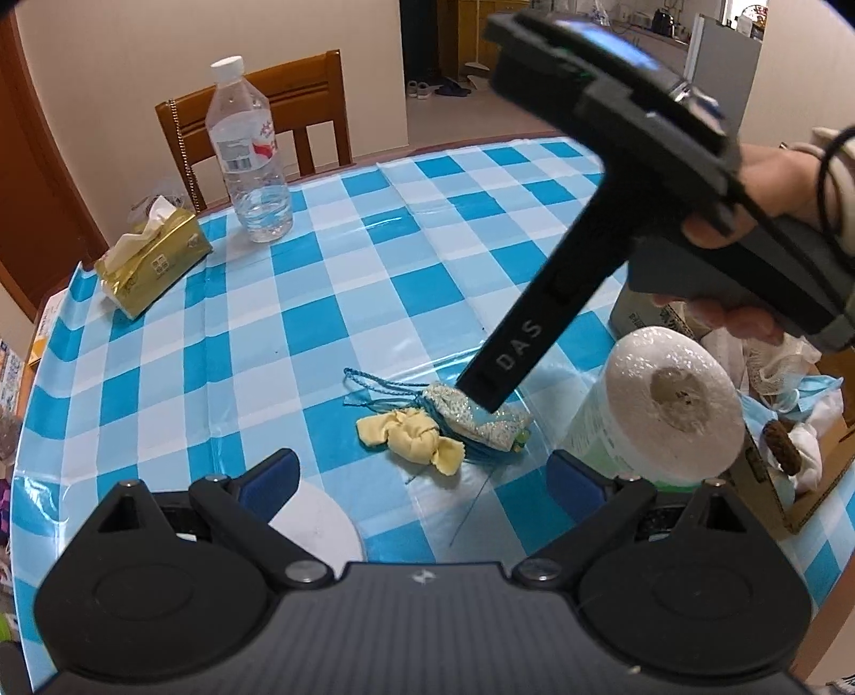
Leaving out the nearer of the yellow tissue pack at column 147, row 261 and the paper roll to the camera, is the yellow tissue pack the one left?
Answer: yes
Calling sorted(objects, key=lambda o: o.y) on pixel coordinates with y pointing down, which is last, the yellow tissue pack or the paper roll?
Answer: the paper roll
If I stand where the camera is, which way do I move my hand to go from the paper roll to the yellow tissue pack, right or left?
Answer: left
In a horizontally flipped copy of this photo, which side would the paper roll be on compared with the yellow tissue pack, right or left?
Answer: left
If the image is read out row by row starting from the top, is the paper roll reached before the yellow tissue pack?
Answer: no
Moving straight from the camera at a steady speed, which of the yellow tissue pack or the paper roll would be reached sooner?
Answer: the paper roll
